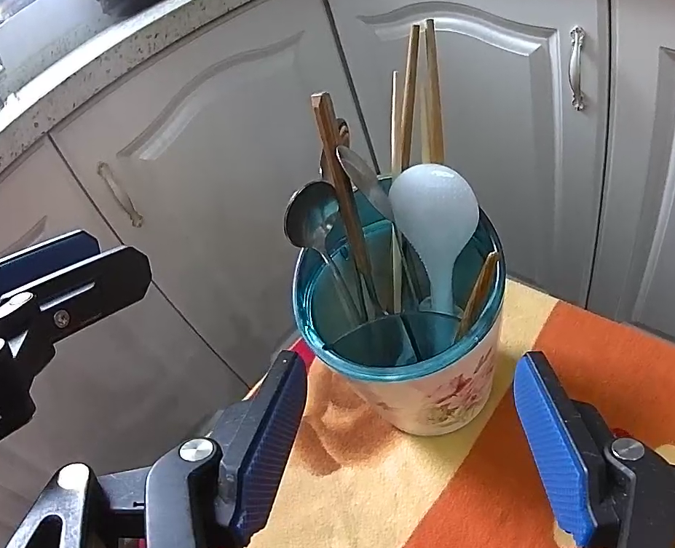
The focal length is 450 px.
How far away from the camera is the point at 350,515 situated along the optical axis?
0.916ft

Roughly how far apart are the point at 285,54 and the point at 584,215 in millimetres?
517

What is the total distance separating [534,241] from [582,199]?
0.490 ft

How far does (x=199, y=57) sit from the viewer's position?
0.542 m

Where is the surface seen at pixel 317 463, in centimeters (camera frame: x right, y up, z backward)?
(-1.8, -14.1, -31.4)

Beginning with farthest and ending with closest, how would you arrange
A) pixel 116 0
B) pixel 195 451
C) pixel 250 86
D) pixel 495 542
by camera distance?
pixel 116 0, pixel 250 86, pixel 495 542, pixel 195 451

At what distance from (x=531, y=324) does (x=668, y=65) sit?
12.55 inches

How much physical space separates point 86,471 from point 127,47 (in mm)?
529

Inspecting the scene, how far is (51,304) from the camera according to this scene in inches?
4.24

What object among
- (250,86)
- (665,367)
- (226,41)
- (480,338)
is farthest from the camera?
(250,86)

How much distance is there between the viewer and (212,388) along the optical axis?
2.615 feet

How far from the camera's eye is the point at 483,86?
55.0 centimetres

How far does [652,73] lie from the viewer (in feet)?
1.173

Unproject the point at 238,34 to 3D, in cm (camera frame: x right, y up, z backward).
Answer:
(-15.2, 33.5, -56.4)

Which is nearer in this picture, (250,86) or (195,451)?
(195,451)

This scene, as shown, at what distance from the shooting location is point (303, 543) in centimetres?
27.4

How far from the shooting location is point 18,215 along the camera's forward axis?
457mm

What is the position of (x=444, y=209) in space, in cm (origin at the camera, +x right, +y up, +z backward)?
(5.9, 3.6, -24.3)

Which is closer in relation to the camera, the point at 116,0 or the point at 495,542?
the point at 495,542

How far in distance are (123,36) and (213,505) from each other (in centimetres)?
57.6

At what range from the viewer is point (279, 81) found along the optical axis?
2.147 feet

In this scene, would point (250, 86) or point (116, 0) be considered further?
point (116, 0)

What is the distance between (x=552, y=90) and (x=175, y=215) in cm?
54.1
